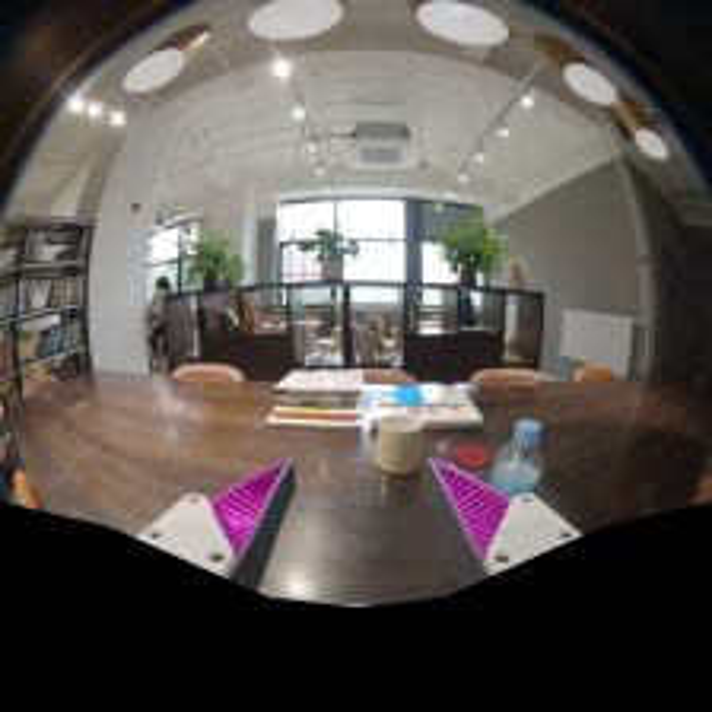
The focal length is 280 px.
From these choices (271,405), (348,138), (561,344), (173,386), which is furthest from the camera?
(561,344)

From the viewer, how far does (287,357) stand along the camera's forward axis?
6.153ft

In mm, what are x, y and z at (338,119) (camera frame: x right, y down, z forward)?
(-306, -3919, 3323)

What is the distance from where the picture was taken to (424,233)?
6.13m

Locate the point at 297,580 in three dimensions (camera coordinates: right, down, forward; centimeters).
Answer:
(-6.9, 26.1, 23.4)

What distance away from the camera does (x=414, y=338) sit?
70.19 inches

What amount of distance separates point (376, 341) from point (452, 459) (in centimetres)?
144.3

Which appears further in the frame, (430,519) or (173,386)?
(173,386)

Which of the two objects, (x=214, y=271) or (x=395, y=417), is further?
(x=214, y=271)

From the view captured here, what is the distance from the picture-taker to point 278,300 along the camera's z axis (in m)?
6.10

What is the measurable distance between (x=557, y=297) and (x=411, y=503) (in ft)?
15.23

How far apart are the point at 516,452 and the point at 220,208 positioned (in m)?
7.09

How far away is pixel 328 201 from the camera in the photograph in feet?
20.05

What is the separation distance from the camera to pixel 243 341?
6.090 ft

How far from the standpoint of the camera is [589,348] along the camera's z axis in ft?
9.06

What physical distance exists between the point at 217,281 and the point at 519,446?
223.2cm

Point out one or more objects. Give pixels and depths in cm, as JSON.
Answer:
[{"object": "blue cap", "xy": [529, 433], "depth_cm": 25.8}]

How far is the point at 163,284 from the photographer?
2.74m
